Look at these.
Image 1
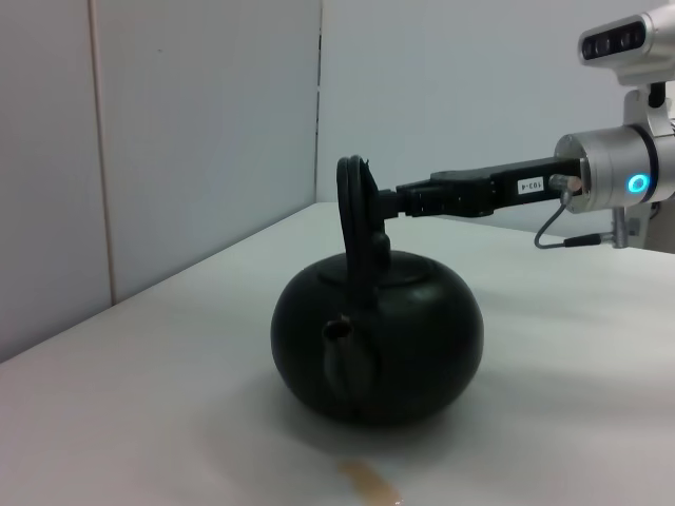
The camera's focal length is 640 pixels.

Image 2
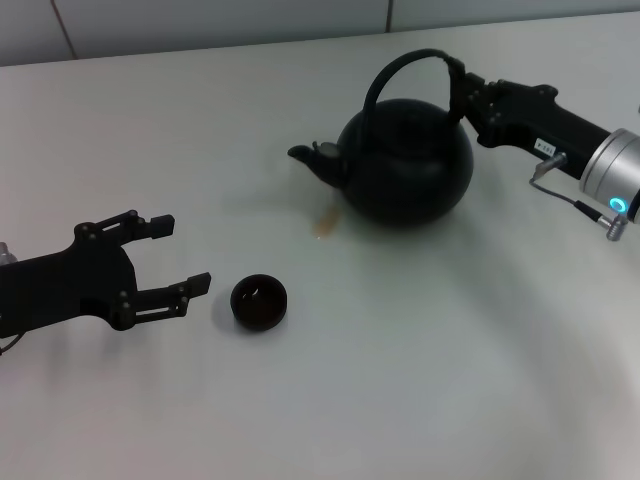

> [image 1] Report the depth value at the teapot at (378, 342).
36.5 cm
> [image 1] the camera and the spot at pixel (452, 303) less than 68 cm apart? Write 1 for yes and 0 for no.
1
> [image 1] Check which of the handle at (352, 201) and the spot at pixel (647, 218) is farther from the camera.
The spot at pixel (647, 218)
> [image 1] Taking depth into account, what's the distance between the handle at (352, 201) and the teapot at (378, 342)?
8.5 cm
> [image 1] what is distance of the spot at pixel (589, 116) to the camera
73.9 cm
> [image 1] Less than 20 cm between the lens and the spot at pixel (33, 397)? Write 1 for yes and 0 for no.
0
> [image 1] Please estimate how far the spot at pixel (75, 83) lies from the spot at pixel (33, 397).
22.7 cm
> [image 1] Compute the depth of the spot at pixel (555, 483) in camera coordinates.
35.8 cm
